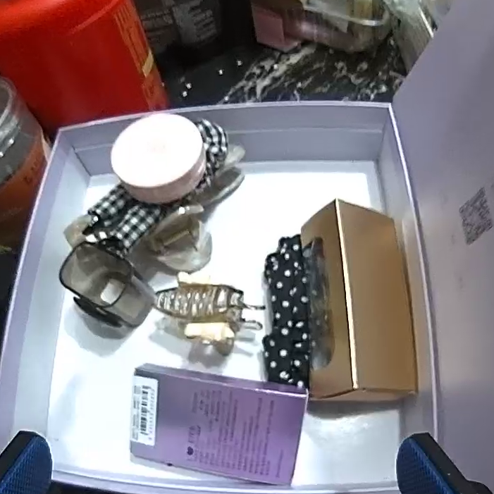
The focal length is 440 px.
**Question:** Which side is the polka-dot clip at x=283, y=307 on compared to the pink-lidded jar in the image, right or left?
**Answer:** Right.

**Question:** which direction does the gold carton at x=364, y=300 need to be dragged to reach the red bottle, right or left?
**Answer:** Left.

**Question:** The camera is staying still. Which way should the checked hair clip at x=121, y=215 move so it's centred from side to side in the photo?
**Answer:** Right.

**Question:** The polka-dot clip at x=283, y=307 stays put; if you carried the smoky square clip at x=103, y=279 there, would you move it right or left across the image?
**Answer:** Right.

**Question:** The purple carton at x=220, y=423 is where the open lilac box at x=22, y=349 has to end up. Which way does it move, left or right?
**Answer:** Right.

